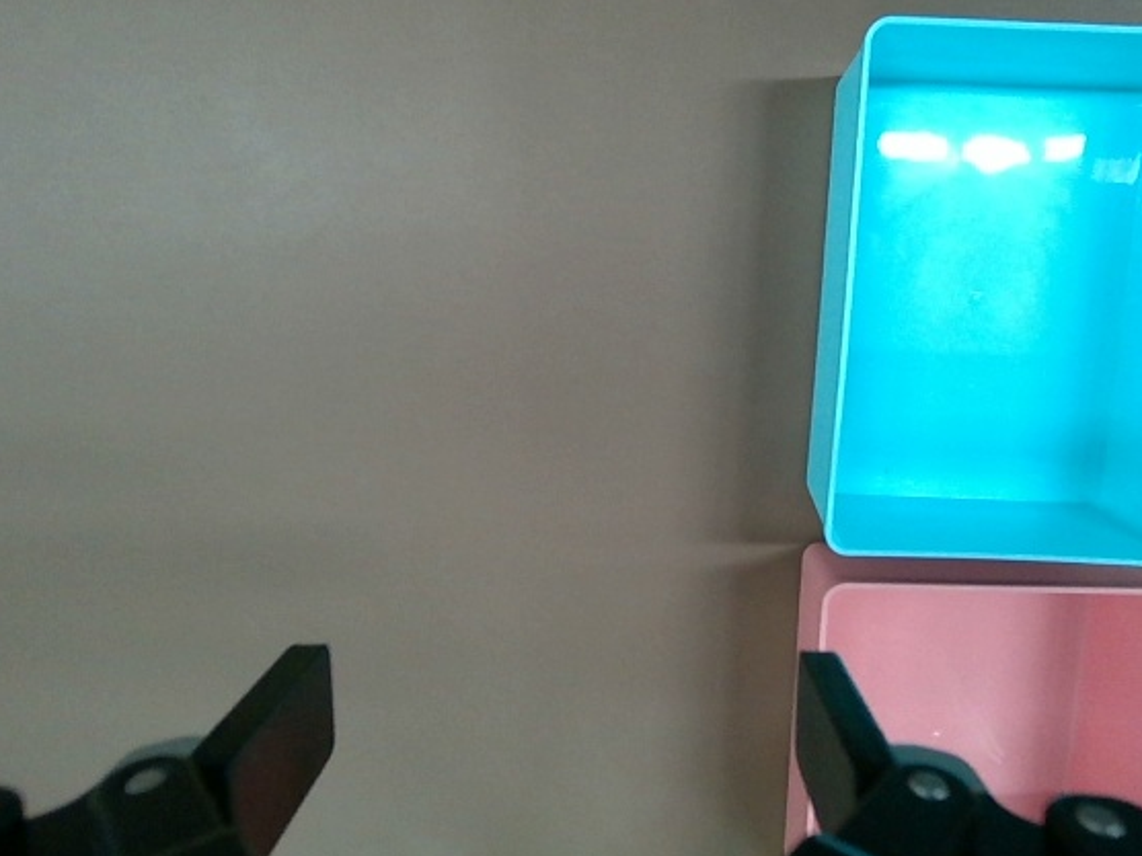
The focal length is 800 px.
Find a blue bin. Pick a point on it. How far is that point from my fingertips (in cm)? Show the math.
Where the fingertips would meet: at (571, 668), depth ≈ 16.4 cm
Blue bin: at (1050, 185), depth ≈ 55.9 cm
Ahead = object depth − fingertip depth = 55.9 − 16.4 = 39.5 cm
Right of the fingertips ≈ 31.3 cm
Down from the fingertips ≈ -19.7 cm
Straight-line distance = √(ahead² + right² + down²) = √(39.5² + 31.3² + (-19.7)²) = 54.1 cm
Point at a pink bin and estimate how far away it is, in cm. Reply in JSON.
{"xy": [1054, 688], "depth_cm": 60.3}
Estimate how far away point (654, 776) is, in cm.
62.0
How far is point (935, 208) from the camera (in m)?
0.562
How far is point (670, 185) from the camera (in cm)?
55.9
